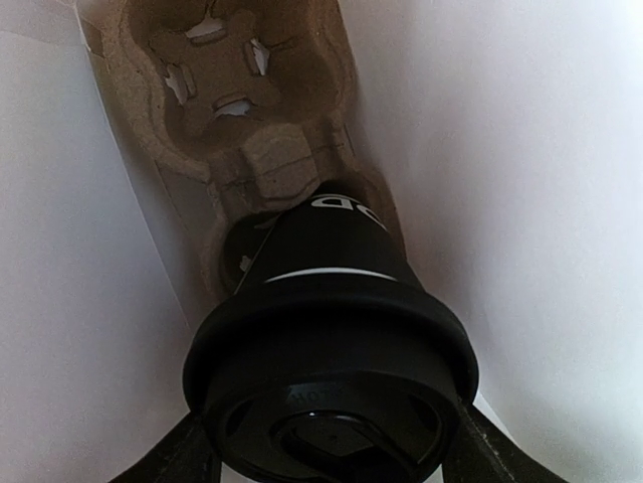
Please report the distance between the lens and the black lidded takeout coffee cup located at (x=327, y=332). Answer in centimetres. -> Maybe 6.9 centimetres.
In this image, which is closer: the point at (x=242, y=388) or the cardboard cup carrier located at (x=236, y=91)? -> The point at (x=242, y=388) is nearer.
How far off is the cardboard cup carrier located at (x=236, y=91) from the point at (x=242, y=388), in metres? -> Approximately 0.125 metres.
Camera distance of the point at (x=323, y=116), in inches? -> Approximately 5.8 inches.
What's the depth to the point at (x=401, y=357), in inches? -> Looks like 2.6 inches.
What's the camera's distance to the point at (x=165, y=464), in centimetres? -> The camera is 5.7 centimetres from the point at (x=165, y=464).
